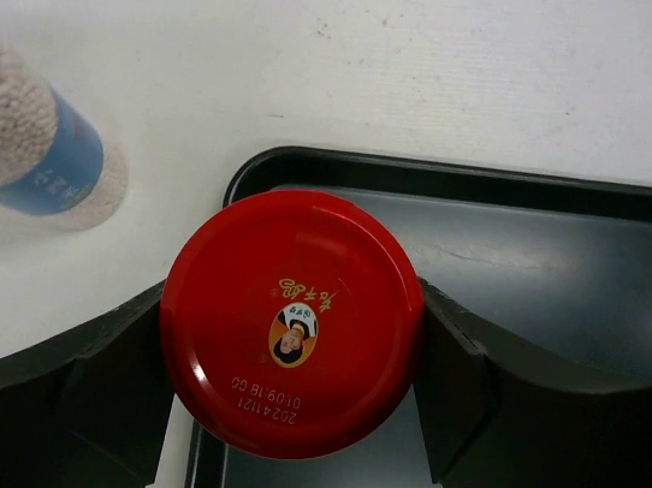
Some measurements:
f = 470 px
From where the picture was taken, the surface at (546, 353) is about 3.3 inches away.
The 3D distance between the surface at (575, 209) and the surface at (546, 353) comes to 9.6 inches.
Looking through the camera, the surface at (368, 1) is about 12.3 inches away.
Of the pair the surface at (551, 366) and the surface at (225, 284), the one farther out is the surface at (225, 284).
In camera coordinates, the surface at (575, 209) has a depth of 11.6 inches.
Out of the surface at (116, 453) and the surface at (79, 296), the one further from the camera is the surface at (79, 296).
